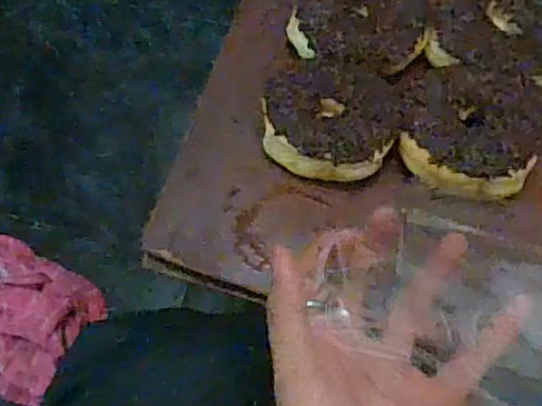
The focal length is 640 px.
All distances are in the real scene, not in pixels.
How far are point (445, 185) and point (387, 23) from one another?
129mm

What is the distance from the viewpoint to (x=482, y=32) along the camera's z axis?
0.46 m

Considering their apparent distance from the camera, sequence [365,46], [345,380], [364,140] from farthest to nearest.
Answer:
[365,46]
[364,140]
[345,380]

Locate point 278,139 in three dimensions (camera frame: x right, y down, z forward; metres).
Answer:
(0.005, -0.042, 0.422)

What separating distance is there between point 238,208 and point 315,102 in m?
0.09

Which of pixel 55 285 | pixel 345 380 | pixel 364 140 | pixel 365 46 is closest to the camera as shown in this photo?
pixel 345 380

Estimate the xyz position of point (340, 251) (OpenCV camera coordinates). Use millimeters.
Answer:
(33, 24, 318)

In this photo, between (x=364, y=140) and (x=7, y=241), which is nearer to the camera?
(x=364, y=140)

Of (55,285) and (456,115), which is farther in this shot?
(55,285)

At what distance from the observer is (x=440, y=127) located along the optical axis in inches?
16.54

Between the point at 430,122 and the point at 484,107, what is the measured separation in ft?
0.12

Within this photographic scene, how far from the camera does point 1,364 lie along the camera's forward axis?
72.7 centimetres

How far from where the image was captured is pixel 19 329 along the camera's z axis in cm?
73.2

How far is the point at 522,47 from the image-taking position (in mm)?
455

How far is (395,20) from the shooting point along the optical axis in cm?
46.1

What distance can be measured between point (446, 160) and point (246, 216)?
5.14 inches

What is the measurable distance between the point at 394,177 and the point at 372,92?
0.06 meters

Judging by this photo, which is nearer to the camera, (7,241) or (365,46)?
(365,46)

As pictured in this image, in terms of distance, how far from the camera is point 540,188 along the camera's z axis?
1.424 feet

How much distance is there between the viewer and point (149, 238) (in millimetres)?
424

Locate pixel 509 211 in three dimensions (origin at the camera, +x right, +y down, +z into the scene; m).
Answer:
(0.149, 0.006, 0.421)

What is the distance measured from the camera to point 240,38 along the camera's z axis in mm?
492
